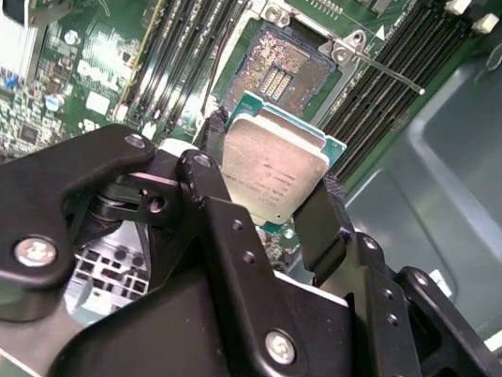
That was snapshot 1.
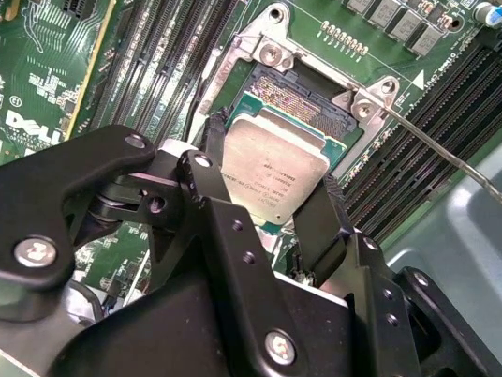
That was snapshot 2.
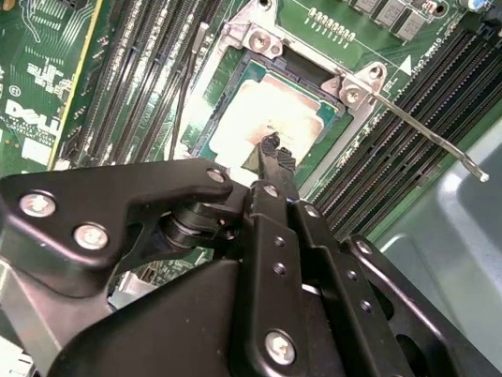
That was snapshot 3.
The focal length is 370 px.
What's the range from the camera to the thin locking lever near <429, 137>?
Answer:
170mm from the camera.
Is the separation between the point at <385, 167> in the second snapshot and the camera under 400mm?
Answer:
yes
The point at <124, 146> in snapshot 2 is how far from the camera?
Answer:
Maybe 100mm.
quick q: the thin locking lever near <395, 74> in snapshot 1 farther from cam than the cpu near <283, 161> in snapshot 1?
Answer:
yes
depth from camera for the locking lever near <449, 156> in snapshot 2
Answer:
119mm.
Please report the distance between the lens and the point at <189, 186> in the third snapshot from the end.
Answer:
I'd say 100mm.
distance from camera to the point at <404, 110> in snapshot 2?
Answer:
The camera is 164mm from the point at <404, 110> in snapshot 2.
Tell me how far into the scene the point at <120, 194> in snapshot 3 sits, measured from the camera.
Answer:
Depth: 83mm.
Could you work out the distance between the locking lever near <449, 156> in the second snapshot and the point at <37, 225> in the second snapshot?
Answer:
roughly 116mm
